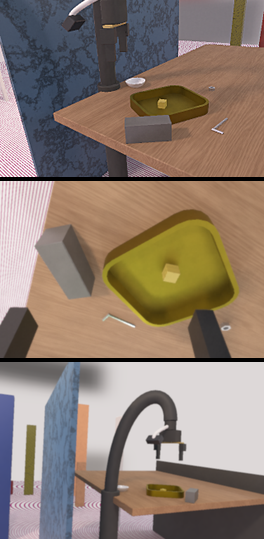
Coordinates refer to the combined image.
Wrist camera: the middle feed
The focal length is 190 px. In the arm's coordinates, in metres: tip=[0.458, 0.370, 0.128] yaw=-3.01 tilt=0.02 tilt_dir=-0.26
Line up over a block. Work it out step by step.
Block: pixel (66, 261)
Going straight down, the gripper lands at: (124, 206)
Gap right in the image ≈ -0.078 m
Gap up in the image ≈ -0.056 m
Image right, in the arm's axes = (cos(yaw), sin(yaw)) = (cos(-3.01), sin(-3.01)) = (-0.991, -0.131)
Image up, in the arm's axes = (-sin(yaw), cos(yaw)) = (0.131, -0.991)
Move = gap right × image right + gap up × image up = -0.078 × (-0.991, -0.131) + (-0.056) × (0.131, -0.991) = (0.070, 0.066) m
Target = tip + move = (0.458, 0.370) + (0.070, 0.066) = (0.528, 0.436) m
Distance to move = √(0.070² + 0.066²) = 0.096 m
Lined up before the move (within 0.02 m)? 0.096 ≥ 0.02, so no
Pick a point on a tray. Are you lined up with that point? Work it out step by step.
Tray: pixel (180, 251)
Going straight down, the gripper lands at: (124, 206)
Gap right in the image ≈ 0.089 m
Gap up in the image ≈ -0.066 m
Image right, in the arm's axes = (cos(yaw), sin(yaw)) = (cos(-3.01), sin(-3.01)) = (-0.991, -0.131)
Image up, in the arm's axes = (-sin(yaw), cos(yaw)) = (0.131, -0.991)
Move = gap right × image right + gap up × image up = 0.089 × (-0.991, -0.131) + (-0.066) × (0.131, -0.991) = (-0.097, 0.054) m
Target = tip + move = (0.458, 0.370) + (-0.097, 0.054) = (0.361, 0.424) m
Distance to move = √((-0.097)² + 0.054²) = 0.111 m
Lined up (within 0.02 m)? 0.111 ≥ 0.02, so no
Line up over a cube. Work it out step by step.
Cube: pixel (170, 272)
Going straight down, the gripper lands at: (124, 206)
Gap right in the image ≈ 0.076 m
Gap up in the image ≈ -0.094 m
Image right, in the arm's axes = (cos(yaw), sin(yaw)) = (cos(-3.01), sin(-3.01)) = (-0.991, -0.131)
Image up, in the arm's axes = (-sin(yaw), cos(yaw)) = (0.131, -0.991)
Move = gap right × image right + gap up × image up = 0.076 × (-0.991, -0.131) + (-0.094) × (0.131, -0.991) = (-0.088, 0.083) m
Target = tip + move = (0.458, 0.370) + (-0.088, 0.083) = (0.370, 0.453) m
Distance to move = √((-0.088)² + 0.083²) = 0.121 m
Lined up before the move (within 0.02 m)? 0.121 ≥ 0.02, so no
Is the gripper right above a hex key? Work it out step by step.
Hex key: pixel (118, 318)
Going straight down, the gripper lands at: (124, 206)
Gap right in the image ≈ -0.014 m
Gap up in the image ≈ -0.251 m
Image right, in the arm's axes = (cos(yaw), sin(yaw)) = (cos(-3.01), sin(-3.01)) = (-0.991, -0.131)
Image up, in the arm's axes = (-sin(yaw), cos(yaw)) = (0.131, -0.991)
Move = gap right × image right + gap up × image up = -0.014 × (-0.991, -0.131) + (-0.251) × (0.131, -0.991) = (-0.019, 0.251) m
Target = tip + move = (0.458, 0.370) + (-0.019, 0.251) = (0.439, 0.621) m
Distance to move = √((-0.019)² + 0.251²) = 0.252 m
Lined up (within 0.02 m)? 0.252 ≥ 0.02, so no
